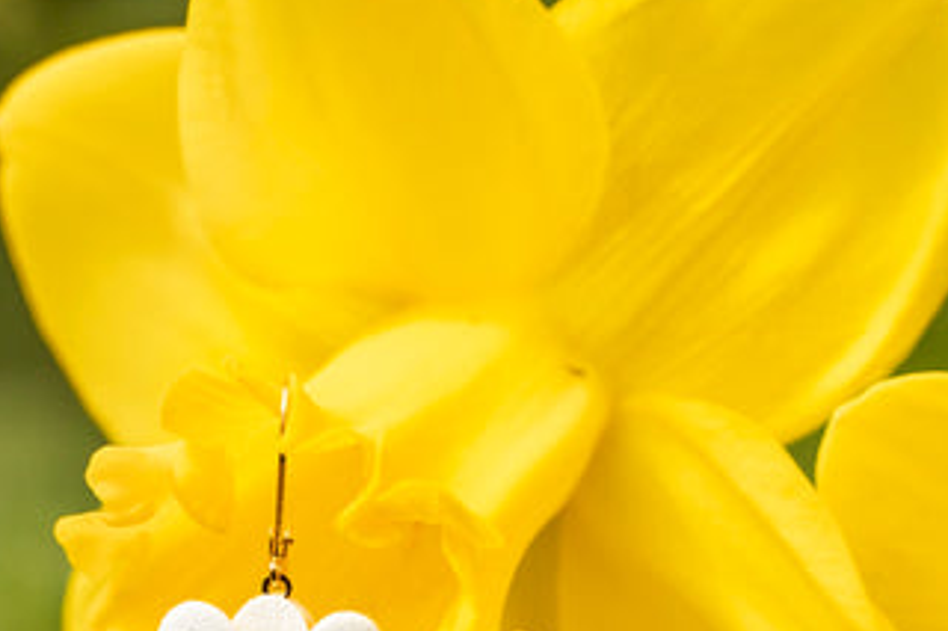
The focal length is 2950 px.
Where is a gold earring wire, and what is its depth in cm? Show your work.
Position in the image: (279, 513)
Edges: (279, 596), (285, 386)
Size in pixels = √((285 - 279)² + (596 - 386)²) = 210 px
Actual size ≈ 1.7 cm
Distance = focal length · actual size / size in pixels = 2950 · 1.7 / 210 = 23.9 cm
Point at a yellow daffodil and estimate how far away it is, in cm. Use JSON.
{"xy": [519, 351], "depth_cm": 24.1}
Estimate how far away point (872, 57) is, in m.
0.23
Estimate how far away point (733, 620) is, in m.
0.23
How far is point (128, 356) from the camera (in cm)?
25.8
